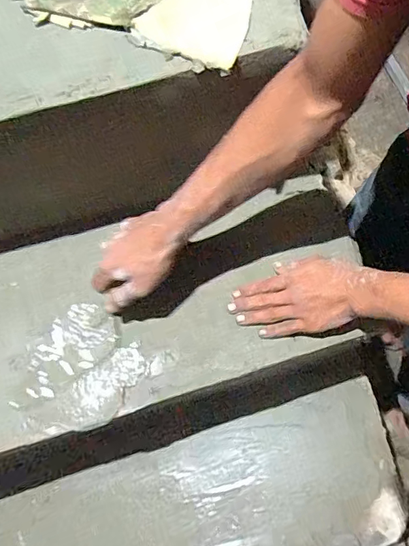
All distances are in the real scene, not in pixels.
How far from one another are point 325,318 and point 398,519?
0.413 metres

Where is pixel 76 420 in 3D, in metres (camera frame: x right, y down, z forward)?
(-0.154, 0.177, 0.604)

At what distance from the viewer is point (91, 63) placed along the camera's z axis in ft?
1.496

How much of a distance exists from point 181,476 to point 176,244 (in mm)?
450

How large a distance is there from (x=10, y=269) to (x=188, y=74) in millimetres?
412

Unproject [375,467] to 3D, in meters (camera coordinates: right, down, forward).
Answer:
(0.298, 0.320, 0.737)

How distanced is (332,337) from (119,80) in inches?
16.48

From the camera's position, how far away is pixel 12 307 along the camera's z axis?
26.23 inches

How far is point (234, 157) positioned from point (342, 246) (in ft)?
0.880

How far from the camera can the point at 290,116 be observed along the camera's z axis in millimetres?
401

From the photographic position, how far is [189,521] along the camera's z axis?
0.758 metres

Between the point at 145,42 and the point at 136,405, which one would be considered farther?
the point at 136,405

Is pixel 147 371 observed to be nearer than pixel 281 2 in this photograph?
No

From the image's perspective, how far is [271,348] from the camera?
583 millimetres

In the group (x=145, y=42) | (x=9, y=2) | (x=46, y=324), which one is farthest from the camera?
(x=46, y=324)

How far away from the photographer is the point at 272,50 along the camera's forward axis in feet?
1.391

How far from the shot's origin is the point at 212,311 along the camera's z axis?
24.21 inches

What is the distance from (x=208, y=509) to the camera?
2.491 feet

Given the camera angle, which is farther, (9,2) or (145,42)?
(9,2)

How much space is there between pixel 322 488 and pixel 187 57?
0.688 metres

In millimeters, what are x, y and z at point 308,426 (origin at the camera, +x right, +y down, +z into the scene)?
(189, 253, 757)

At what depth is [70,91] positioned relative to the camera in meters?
0.450

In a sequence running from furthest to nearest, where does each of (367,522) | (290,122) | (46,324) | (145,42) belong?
(367,522) → (46,324) → (145,42) → (290,122)
